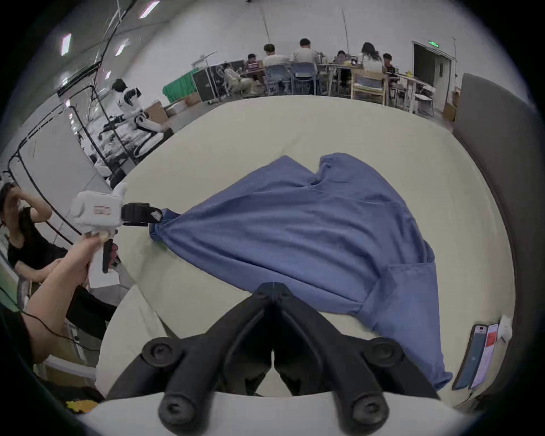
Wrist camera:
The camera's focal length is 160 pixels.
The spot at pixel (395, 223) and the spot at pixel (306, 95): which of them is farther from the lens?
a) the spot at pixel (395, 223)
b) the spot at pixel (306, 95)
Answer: b)
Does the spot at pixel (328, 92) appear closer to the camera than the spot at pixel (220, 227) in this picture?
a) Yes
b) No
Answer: b)
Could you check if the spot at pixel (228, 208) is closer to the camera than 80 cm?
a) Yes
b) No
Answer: a)
